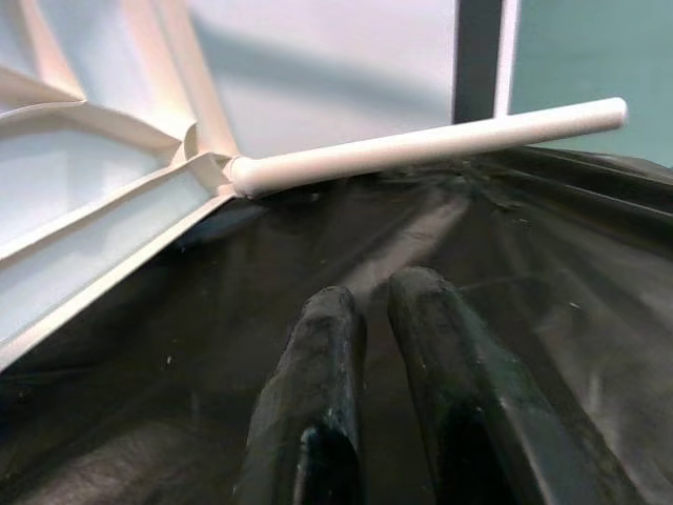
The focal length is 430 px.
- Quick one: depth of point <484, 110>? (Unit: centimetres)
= 63.4
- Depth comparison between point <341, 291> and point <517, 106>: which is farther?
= point <517, 106>
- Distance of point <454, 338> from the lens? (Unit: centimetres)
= 6.8
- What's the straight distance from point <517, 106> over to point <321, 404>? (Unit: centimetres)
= 68.1
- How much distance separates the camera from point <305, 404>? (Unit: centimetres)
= 6.0
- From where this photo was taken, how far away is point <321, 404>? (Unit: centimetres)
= 6.1
